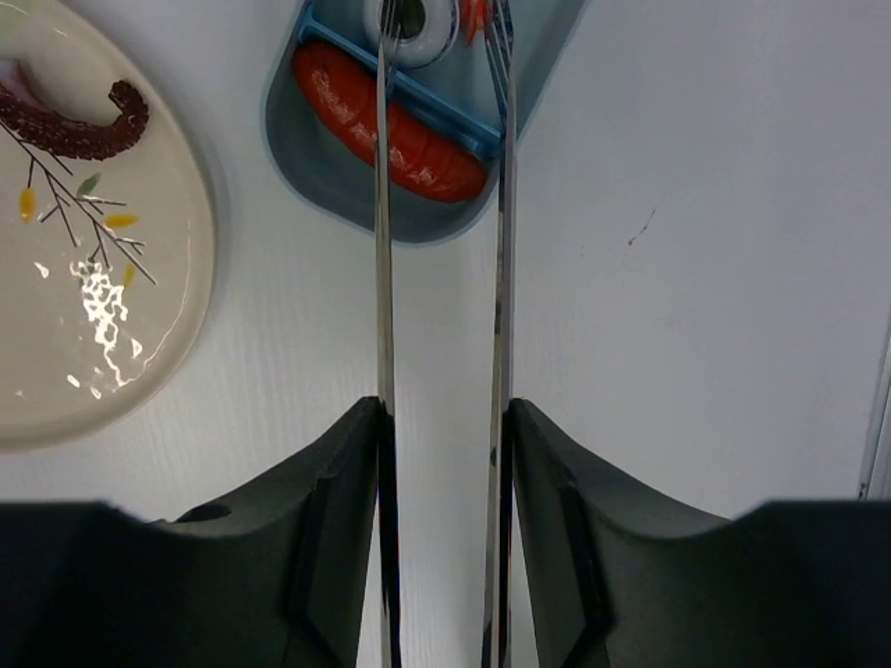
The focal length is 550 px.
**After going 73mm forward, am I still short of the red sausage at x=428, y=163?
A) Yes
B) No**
A) Yes

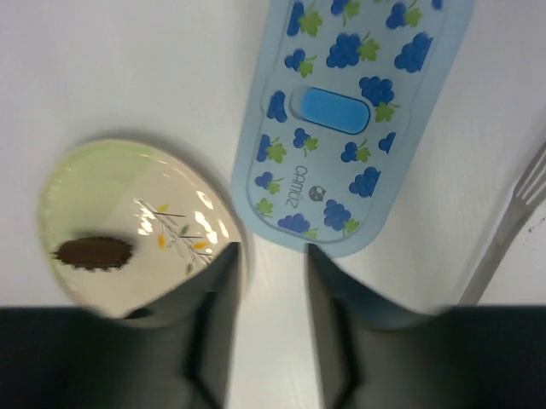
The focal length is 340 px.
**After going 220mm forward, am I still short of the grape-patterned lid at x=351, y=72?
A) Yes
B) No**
B) No

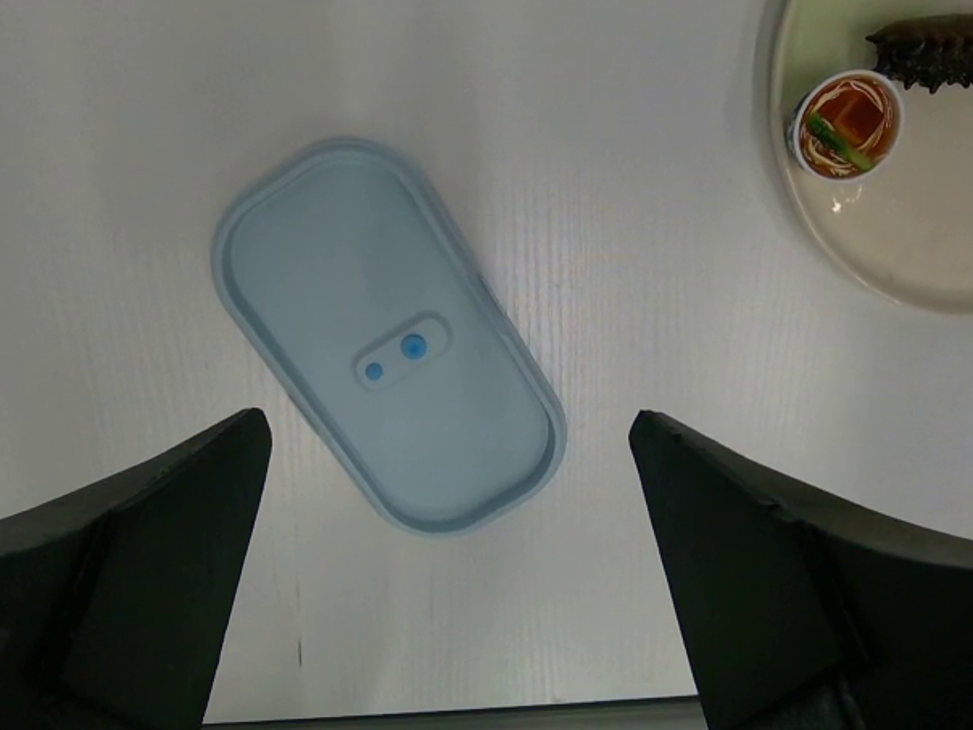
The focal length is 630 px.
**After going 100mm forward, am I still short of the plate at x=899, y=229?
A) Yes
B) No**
A) Yes

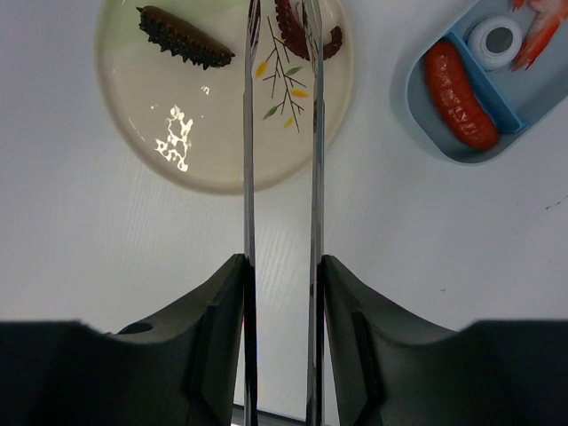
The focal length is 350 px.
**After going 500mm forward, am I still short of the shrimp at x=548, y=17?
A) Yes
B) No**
B) No

